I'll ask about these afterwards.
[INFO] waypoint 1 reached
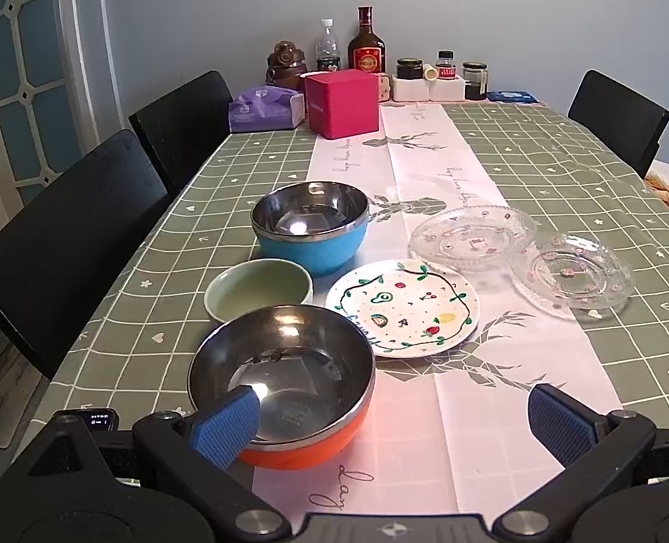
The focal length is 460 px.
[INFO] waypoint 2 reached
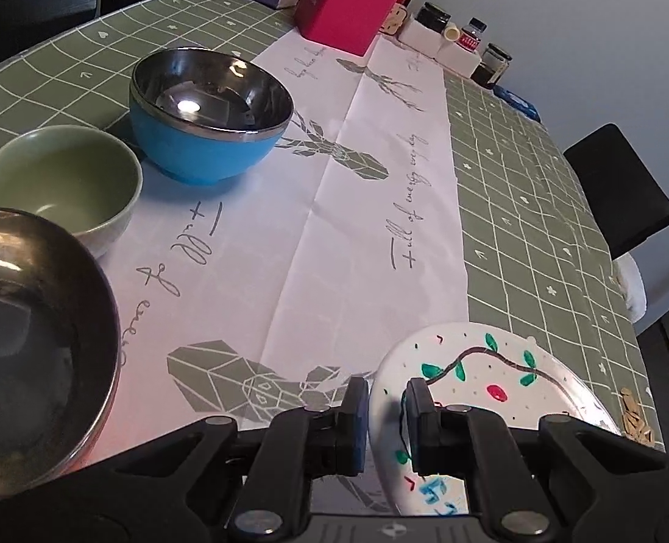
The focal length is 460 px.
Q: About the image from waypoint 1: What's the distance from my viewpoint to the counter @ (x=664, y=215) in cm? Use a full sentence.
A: In camera coordinates, the counter @ (x=664, y=215) has a depth of 55.2 centimetres.
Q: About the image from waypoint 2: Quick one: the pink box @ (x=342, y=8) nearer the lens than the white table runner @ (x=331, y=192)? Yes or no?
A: No
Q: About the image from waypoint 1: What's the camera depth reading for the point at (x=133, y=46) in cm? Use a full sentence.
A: The point at (x=133, y=46) is at a depth of 112.1 centimetres.
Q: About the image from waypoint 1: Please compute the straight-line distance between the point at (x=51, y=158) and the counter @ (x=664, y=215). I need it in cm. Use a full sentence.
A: Taking depth into account, the point at (x=51, y=158) and the counter @ (x=664, y=215) are 187.6 centimetres apart.
